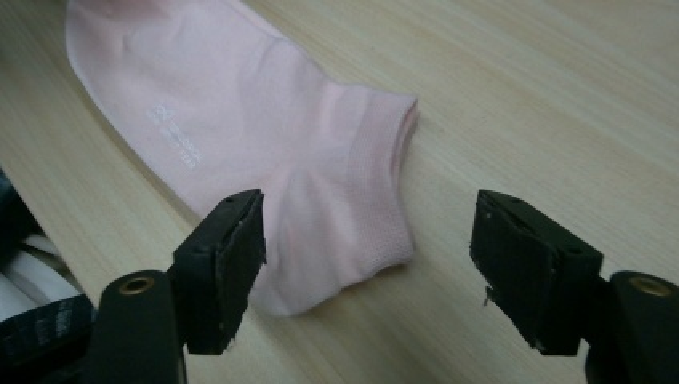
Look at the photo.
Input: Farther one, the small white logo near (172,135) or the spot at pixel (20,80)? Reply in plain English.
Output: Depth comparison of the small white logo near (172,135) and the spot at pixel (20,80): the farther is the spot at pixel (20,80).
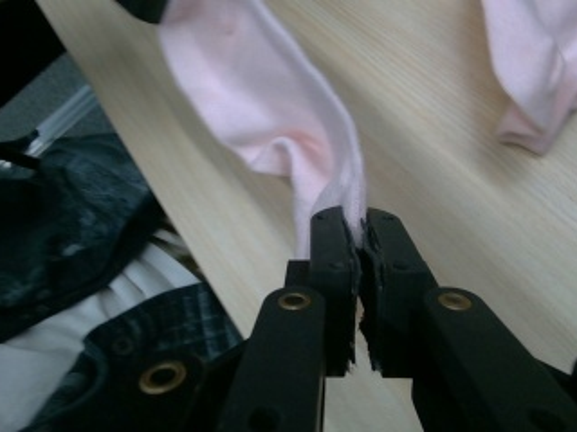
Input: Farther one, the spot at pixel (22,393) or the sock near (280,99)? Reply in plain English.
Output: Depth comparison of the spot at pixel (22,393) and the sock near (280,99): the farther is the spot at pixel (22,393).
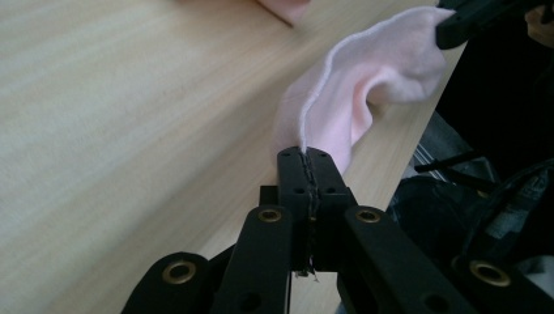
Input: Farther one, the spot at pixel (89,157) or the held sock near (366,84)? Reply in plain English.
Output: Depth comparison of the spot at pixel (89,157) and the held sock near (366,84): the farther is the held sock near (366,84).
